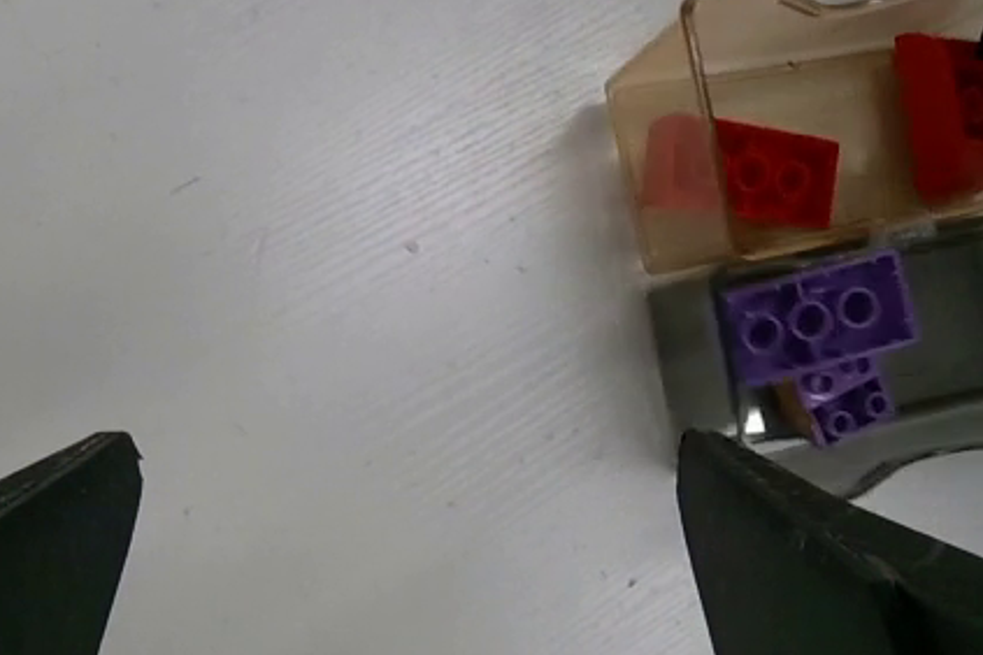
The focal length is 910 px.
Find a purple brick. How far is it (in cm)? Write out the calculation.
Location: (805, 321)
Endpoints: (727, 341), (908, 296)
Span in the image = sqrt((908 - 727)^2 + (341 - 296)^2) = 187 px
Physical span: about 6.0 cm
Depth = focal length * physical span / span in the image = 910 * 6.0 / 187 = 29.2 cm
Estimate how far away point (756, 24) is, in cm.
34.9
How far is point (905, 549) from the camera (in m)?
0.092
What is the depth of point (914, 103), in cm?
34.2
